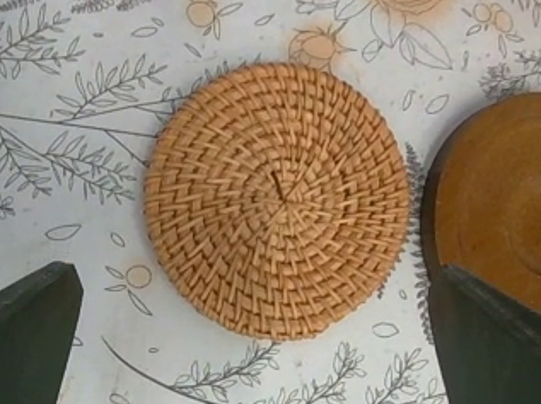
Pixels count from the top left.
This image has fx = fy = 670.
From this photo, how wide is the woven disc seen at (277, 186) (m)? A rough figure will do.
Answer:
0.10
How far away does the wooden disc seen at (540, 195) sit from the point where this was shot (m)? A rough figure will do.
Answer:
0.27
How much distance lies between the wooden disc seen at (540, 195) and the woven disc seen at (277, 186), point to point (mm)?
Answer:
112
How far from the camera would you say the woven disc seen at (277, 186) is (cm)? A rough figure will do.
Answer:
24
